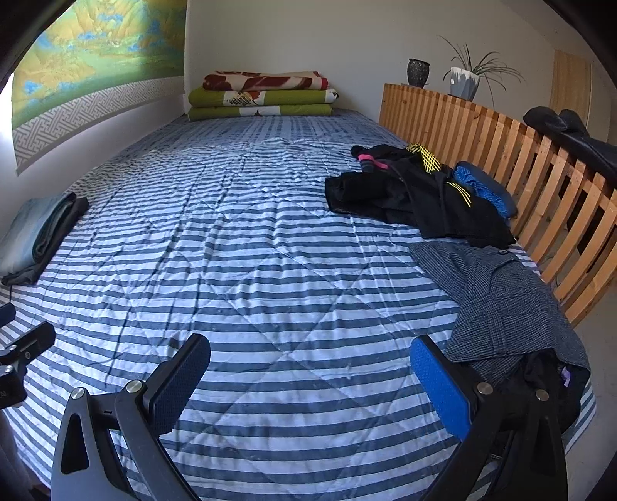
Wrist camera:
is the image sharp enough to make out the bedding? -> Yes, the bedding is in clear focus.
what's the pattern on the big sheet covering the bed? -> It has dark blue-grey and whitish stripes.
How much distance separates the camera from the striped bed at (250, 250)? Measure in millimetres. A rough figure will do. -> 308 millimeters
Between the spot at (430, 231) and the spot at (345, 367), which is nearer the lens? -> The spot at (345, 367)
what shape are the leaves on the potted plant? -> Long, thin and arching
